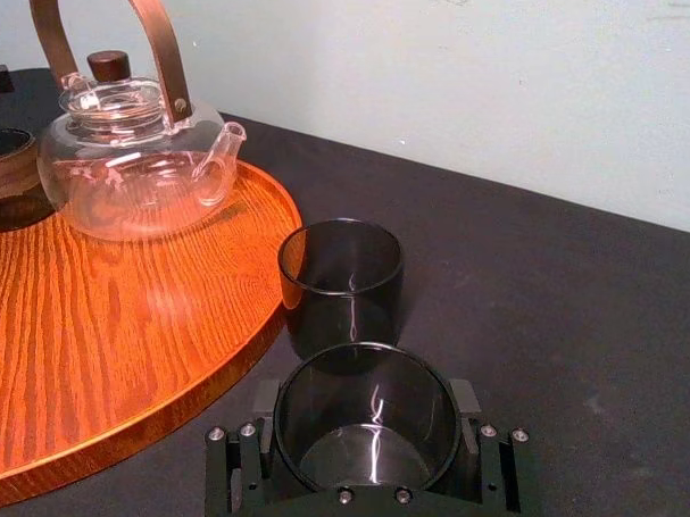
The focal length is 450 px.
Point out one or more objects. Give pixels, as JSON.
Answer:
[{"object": "glass", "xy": [367, 403]}]

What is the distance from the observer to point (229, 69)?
540 mm

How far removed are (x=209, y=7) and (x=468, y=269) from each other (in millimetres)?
428

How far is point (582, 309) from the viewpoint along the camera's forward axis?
27.5 centimetres

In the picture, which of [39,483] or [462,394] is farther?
[39,483]

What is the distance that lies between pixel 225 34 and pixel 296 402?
0.47 meters

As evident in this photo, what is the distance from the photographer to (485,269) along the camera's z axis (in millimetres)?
308

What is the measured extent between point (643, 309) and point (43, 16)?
1.483 ft

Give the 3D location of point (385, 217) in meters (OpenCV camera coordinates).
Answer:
(0.033, -0.033, 0.364)

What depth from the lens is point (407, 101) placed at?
0.42 metres

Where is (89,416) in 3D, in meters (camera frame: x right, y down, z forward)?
(-0.128, 0.079, 0.222)

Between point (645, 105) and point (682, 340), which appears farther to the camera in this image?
point (645, 105)

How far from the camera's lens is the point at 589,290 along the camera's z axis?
289 mm

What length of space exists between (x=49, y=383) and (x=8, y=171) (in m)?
0.19

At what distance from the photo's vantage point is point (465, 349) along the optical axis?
0.25m

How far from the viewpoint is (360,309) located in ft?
0.72

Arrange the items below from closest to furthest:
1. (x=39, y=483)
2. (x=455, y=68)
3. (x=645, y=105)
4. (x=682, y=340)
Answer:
(x=39, y=483)
(x=682, y=340)
(x=645, y=105)
(x=455, y=68)

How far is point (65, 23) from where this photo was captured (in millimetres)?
697
